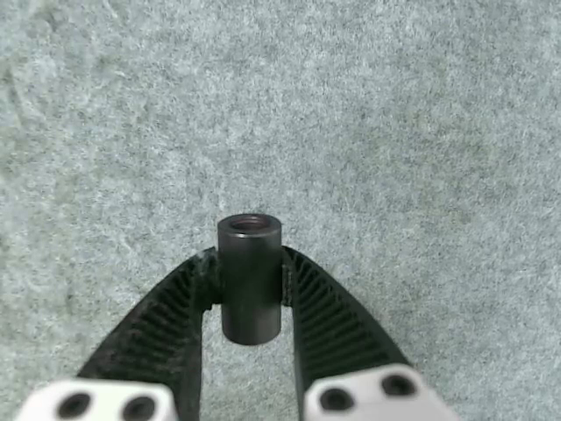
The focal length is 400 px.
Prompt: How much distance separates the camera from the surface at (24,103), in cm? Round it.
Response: 18 centimeters

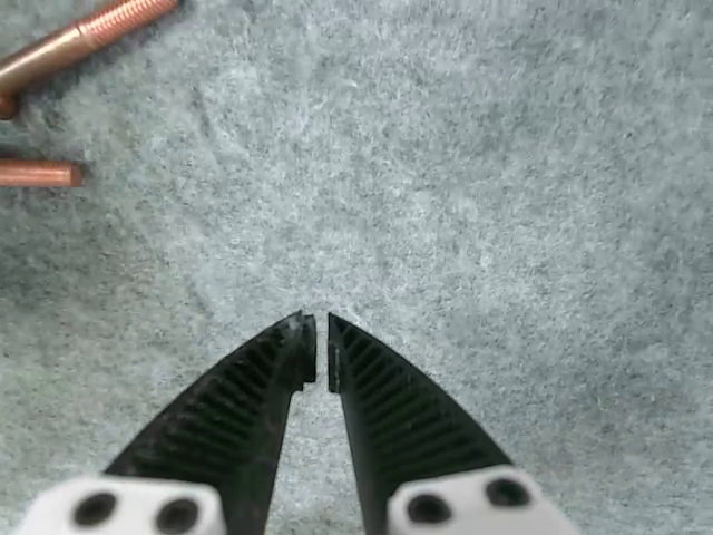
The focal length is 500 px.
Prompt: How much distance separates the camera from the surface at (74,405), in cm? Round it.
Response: 22 centimeters

